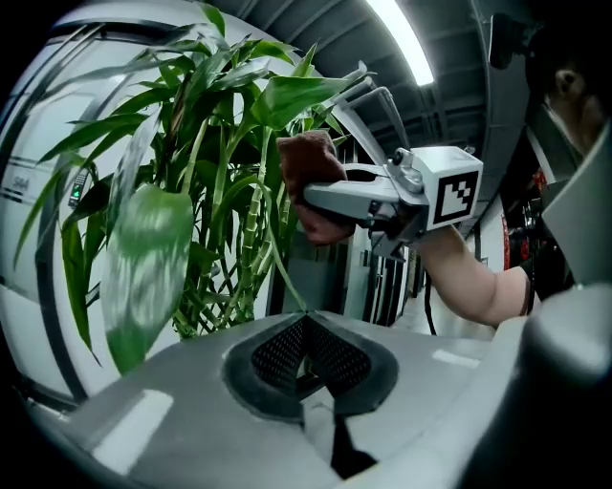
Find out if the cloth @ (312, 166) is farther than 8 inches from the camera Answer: No
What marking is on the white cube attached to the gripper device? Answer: It has a black and white square marker pattern.
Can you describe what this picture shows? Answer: A person holds a gripper device with a reddish-brown cloth beside a leafy green plant in an indoor hallway, seen past another gripper in the foreground.
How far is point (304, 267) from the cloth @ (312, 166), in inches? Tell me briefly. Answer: About 37.9 inches, straight-line.
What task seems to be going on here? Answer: wiping plant leaves
